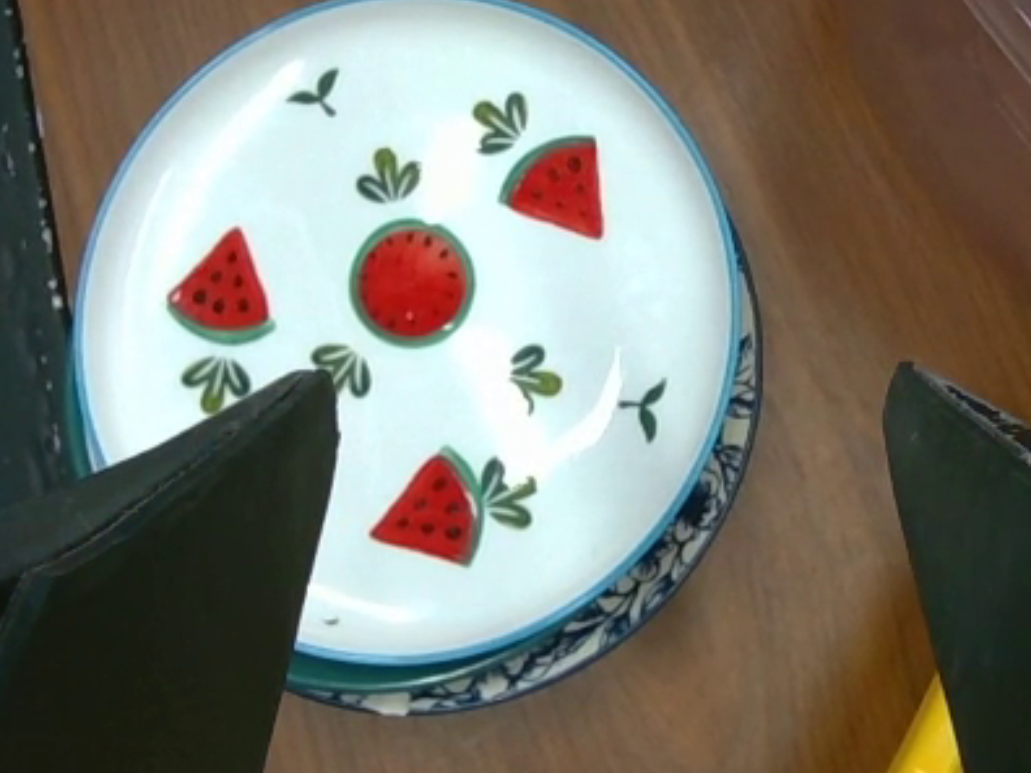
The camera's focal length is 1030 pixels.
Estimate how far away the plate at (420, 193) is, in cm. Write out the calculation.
Physical size ~ 20.4 cm
Edges: (178, 95), (657, 536)
Apparent size = sqrt((657 - 178)**2 + (536 - 95)**2) = 651 px
Distance from the camera = focal length * physical size / apparent size = 1030 * 20.4 / 651 = 32.3 cm
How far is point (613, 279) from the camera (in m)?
0.318
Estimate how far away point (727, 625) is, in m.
0.329
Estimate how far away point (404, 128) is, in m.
0.331
